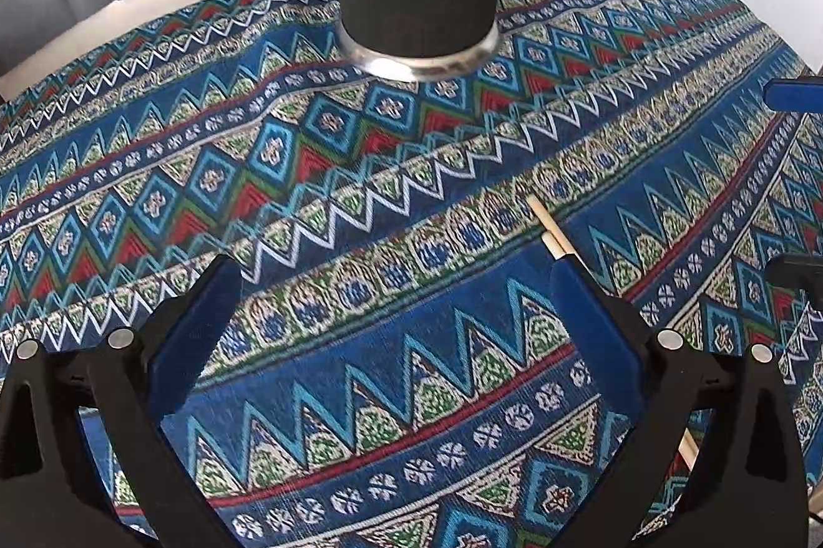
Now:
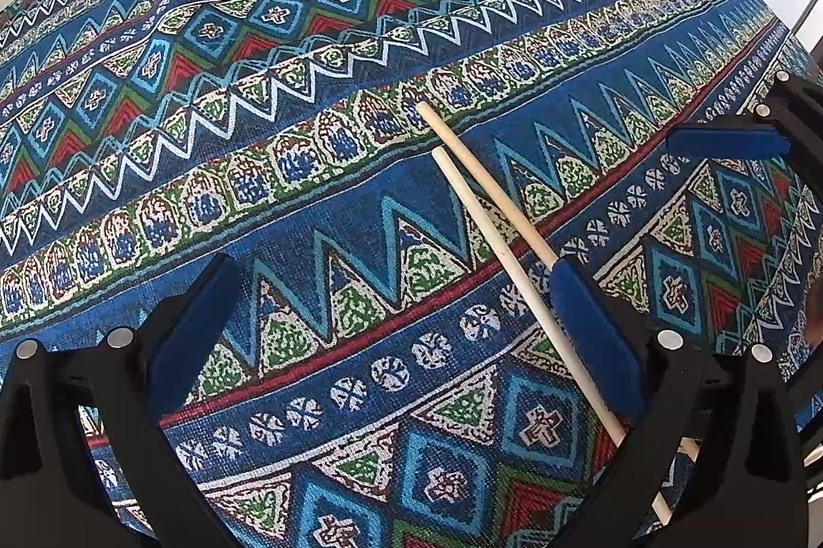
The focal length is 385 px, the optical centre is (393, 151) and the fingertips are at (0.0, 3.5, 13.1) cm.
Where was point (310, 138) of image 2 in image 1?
[443, 231]
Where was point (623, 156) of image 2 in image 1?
[684, 231]
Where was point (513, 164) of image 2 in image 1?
[603, 246]
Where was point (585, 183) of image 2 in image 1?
[657, 256]
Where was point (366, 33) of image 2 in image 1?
[477, 129]
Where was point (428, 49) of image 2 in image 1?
[533, 146]
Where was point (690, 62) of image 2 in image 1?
[734, 135]
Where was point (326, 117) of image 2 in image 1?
[456, 212]
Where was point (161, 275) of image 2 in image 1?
[314, 352]
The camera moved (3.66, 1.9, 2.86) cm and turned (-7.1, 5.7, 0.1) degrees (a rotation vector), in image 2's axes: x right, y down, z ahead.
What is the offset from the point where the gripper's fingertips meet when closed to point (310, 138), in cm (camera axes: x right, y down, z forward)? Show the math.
Match in image 1: (443, 231)
Lens distortion: small
With the camera's turn undone = (443, 231) rotated by (7.1, -5.7, -0.1) degrees = (404, 182)
Disparity in x = 404 − 310 = 94 px
Pixels from centre = 404 − 393 = 11 px
Depth = (focal length × move right − pixels from centre × move ahead) / disparity = (385 × 3.66 − 11 × 2.86) / 94 = (1409.1 − 31.46) / 94 = 1377.64 / 94 = 14.7 cm
Right of the camera = (x − centre x) × depth / focal length = (310 − 393) × 14.7 / 385 = -3.2 cm
Down from the camera = (y − centre y) × depth / focal length = (138 − 151) × 14.7 / 385 = -0.5 cm
Offset = (right, down, depth) − fingertips = (-3.2, -0.5, 14.7) − (0.0, 3.5, 13.1) = (-3.2, -4.0, 1.6) cm
Between the fingers? no
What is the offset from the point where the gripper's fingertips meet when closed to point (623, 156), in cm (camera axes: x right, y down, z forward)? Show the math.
Match in image 1: (684, 231)
Lens distortion: too large to triangulate
Depth ≈ 14.5 cm
Right of the camera ≈ 9.9 cm
Down from the camera ≈ 0.2 cm
Offset = (right, down, depth) − fingertips = (9.9, 0.2, 14.5) − (0.0, 3.5, 13.1) = (9.9, -3.3, 1.4) cm
Between the fingers? no
